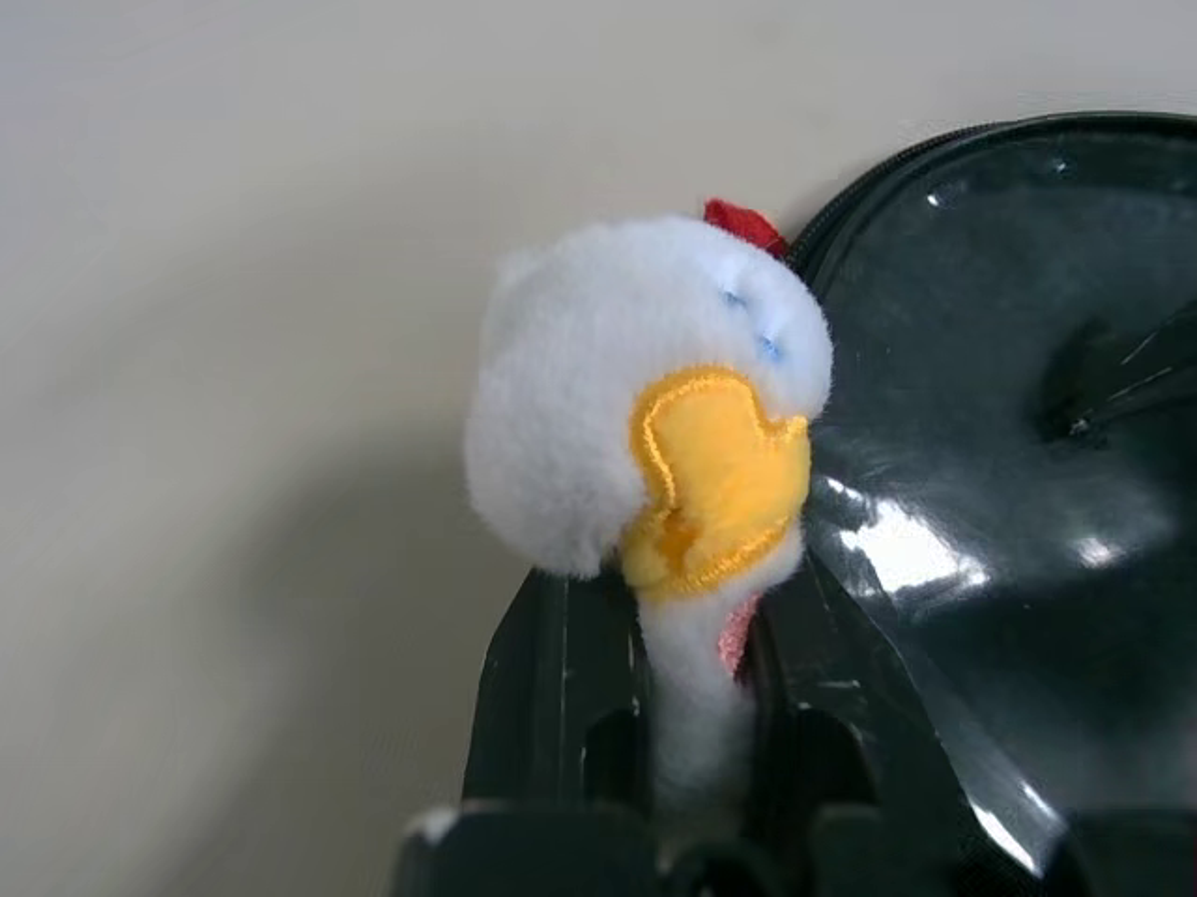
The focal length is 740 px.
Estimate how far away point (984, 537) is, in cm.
11.9
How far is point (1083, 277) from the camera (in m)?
0.149
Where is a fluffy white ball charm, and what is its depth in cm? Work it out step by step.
Pixel: (655, 378)
Edge pixels: (467, 476), (801, 533)
Size in pixels = √((801 − 467)² + (533 − 476)²) = 339 px
Physical size ≈ 3.2 cm
Distance from the camera = focal length × physical size ÷ size in pixels = 740 × 3.2 ÷ 339 = 7.0 cm
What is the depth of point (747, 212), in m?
0.153
